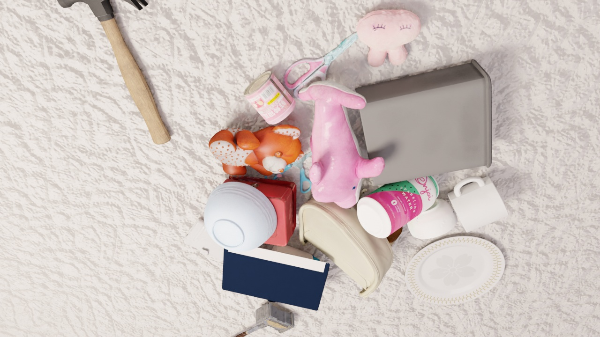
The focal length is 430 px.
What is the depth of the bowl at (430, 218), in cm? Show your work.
Opposite edges: (413, 236), (451, 206)
True span: about 10.5 cm
Apparent span = sqrt((451 - 413)^2 + (236 - 206)^2) = 48 px
Depth = focal length * true span / apparent span = 430 * 10.5 / 48 = 94.1 cm
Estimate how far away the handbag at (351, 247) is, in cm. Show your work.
Opposite edges: (303, 204), (384, 275)
True span: about 23.7 cm
Apparent span = sqrt((384 - 303)^2 + (275 - 204)^2) = 108 px
Depth = focal length * true span / apparent span = 430 * 23.7 / 108 = 94.4 cm
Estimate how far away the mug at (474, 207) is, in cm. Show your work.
Opposite edges: (466, 178), (486, 224)
True span: about 10.7 cm
Apparent span = sqrt((486 - 466)^2 + (224 - 178)^2) = 50 px
Depth = focal length * true span / apparent span = 430 * 10.7 / 50 = 92.0 cm
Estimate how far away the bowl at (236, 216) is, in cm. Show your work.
Opposite edges: (203, 216), (276, 216)
True span: about 14.4 cm
Apparent span = 276 - 203 = 73 px
Depth = focal length * true span / apparent span = 430 * 14.4 / 73 = 84.8 cm
